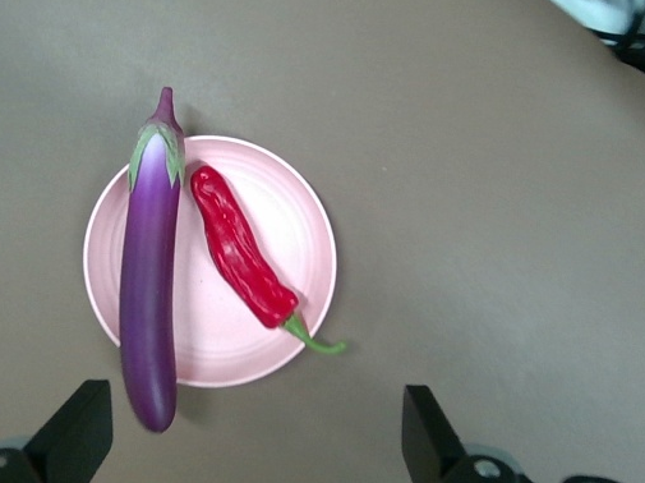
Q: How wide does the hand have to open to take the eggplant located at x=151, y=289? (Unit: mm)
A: 36
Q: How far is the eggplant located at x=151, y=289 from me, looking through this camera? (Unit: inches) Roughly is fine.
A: 14
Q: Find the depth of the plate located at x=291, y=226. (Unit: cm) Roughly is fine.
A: 40
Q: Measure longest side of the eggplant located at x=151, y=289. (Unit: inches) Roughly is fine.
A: 9
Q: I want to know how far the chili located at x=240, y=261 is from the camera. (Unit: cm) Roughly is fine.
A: 38
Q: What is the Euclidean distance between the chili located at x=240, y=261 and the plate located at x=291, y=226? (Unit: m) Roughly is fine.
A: 0.05
